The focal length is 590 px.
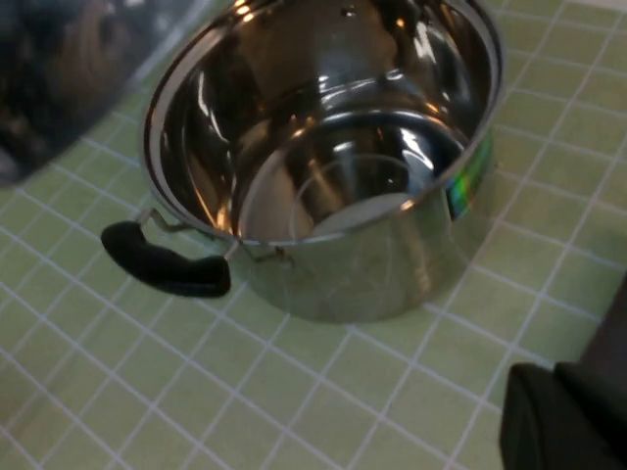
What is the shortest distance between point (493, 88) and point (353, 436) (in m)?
0.228

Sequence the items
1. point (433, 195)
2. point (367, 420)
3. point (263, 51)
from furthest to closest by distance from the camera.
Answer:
point (263, 51)
point (367, 420)
point (433, 195)

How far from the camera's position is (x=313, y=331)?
430mm

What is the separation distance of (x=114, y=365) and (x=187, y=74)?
230 millimetres

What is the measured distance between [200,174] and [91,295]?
6.27 inches

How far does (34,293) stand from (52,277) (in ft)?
0.065

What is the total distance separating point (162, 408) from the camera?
43.1cm

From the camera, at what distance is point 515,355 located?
37.9cm

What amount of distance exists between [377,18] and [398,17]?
0.018m

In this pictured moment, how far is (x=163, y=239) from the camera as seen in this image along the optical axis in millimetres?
524

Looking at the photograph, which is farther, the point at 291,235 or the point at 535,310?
the point at 291,235

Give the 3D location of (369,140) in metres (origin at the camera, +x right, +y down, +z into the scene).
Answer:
(0.052, -0.094, 0.500)

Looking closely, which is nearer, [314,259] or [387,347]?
[314,259]

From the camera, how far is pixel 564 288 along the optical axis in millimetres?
395

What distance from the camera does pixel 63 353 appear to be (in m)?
0.484

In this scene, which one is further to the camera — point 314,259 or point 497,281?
point 497,281

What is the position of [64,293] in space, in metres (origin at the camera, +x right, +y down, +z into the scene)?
(-0.215, 0.037, 0.521)

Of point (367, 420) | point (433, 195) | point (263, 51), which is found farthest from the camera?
point (263, 51)

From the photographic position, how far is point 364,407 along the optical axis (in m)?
0.387

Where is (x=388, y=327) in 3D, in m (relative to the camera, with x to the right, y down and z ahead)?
(0.057, 0.054, 0.415)

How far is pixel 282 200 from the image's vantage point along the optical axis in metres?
0.495

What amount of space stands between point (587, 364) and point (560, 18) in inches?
13.17

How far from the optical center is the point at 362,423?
382 mm
